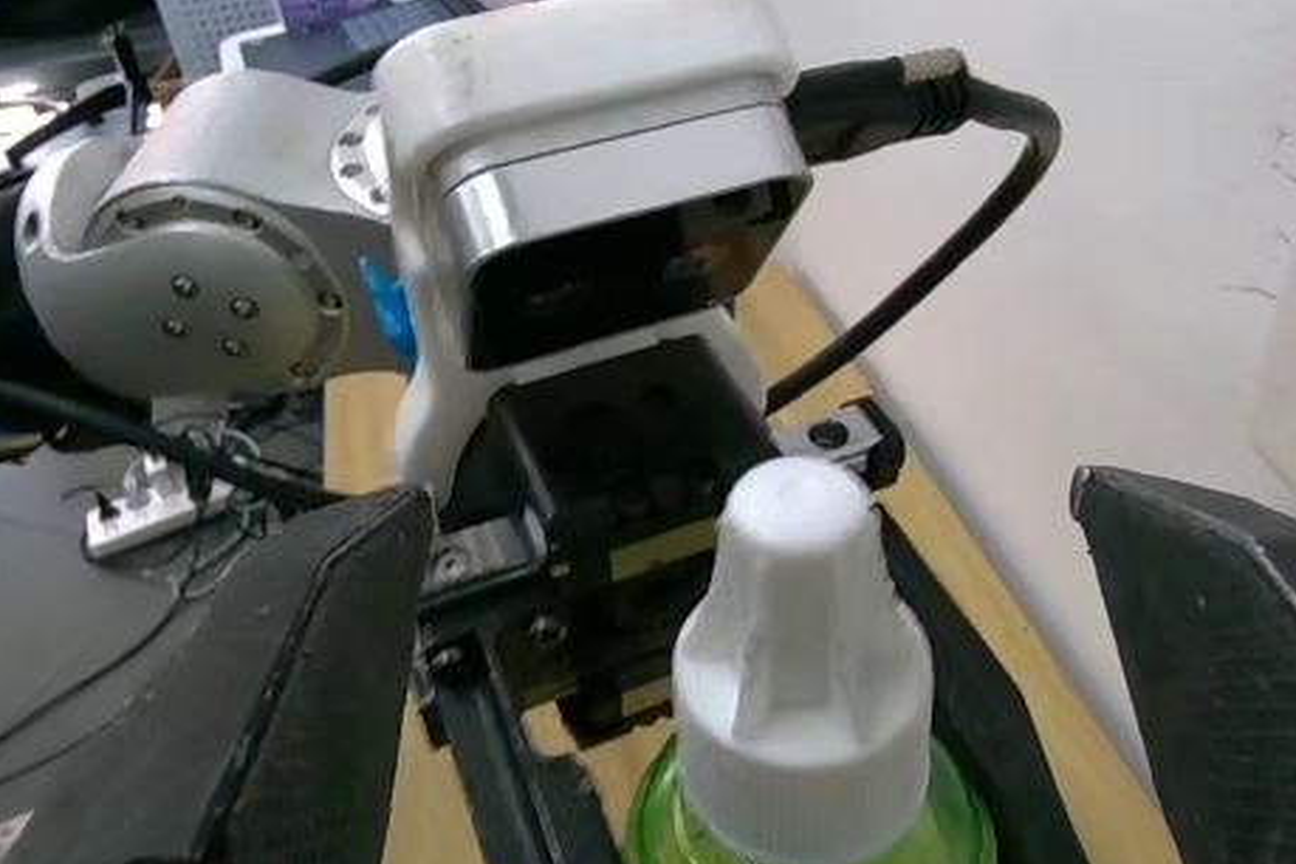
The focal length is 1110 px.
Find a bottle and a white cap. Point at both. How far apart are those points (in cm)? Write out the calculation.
Bottle: pixel (808, 845), depth: about 11.2 cm
White cap: pixel (800, 656), depth: about 10.2 cm
Gap across the image: about 2.1 cm
Depth gap = 11.2 - 10.2 = 1.0 cm
Straight-line distance = sqrt(gap across the image^2 + depth gap^2) = sqrt(2.1^2 + 1.0^2) = 2.3 cm
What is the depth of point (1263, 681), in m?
0.073
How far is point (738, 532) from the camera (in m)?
0.101
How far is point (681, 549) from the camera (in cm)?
15.6
